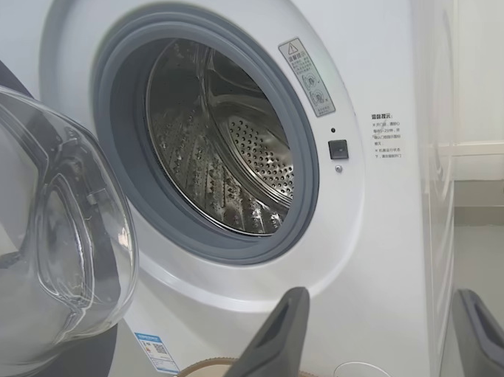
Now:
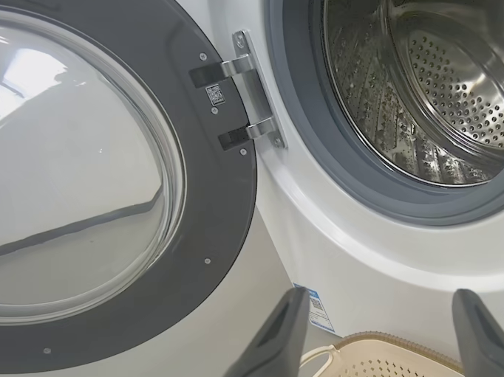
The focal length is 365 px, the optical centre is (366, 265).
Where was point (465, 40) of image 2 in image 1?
[272, 126]
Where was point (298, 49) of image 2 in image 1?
[124, 137]
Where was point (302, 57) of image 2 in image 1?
[128, 142]
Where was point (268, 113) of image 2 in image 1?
[102, 185]
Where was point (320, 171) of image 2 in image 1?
[151, 229]
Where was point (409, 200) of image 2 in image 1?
[228, 247]
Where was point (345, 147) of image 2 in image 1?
[173, 209]
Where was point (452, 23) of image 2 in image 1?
[261, 113]
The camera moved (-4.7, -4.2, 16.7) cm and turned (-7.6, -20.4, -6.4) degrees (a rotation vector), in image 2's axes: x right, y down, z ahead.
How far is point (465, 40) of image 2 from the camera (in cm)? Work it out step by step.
Match in image 1: (272, 126)
Lens distortion: small
With the camera's turn undone = (272, 126) rotated by (7.6, 20.4, 6.4) degrees = (422, 68)
Shift in x = 422 - 465 = -43 px
Pixels from centre = 422 - 366 = 56 px
Depth = (focal length * move right - pixels from centre * move ahead) / shift = (365 * (-4.7) - 56 * 16.7) / (-43) = (-1715.5 - 935.2) / (-43) = -2650.7 / (-43) = 61.6 cm
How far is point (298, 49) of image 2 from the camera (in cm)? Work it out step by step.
Match in image 1: (124, 137)
Lens distortion: small
With the camera's turn undone = (124, 137) rotated by (7.6, 20.4, 6.4) degrees = (289, 85)
Shift in y = 85 - 49 = 36 px
Pixels from centre = 85 - 265 = -180 px
Depth = (focal length * move down - pixels from centre * move ahead) / shift = (365 * (-4.2) - (-180) * 16.7) / 36 = (-1533 - (-3006)) / 36 = 1473 / 36 = 40.9 cm
